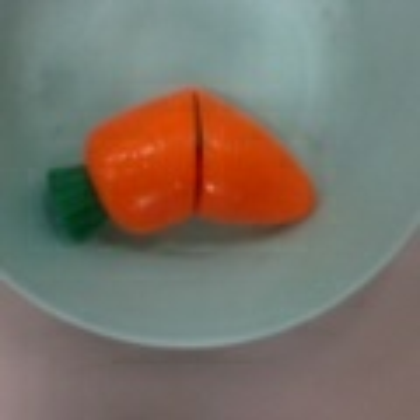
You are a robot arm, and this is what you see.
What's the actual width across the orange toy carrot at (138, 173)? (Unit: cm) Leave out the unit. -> 3.9
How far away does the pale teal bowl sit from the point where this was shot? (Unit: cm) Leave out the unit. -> 16.0
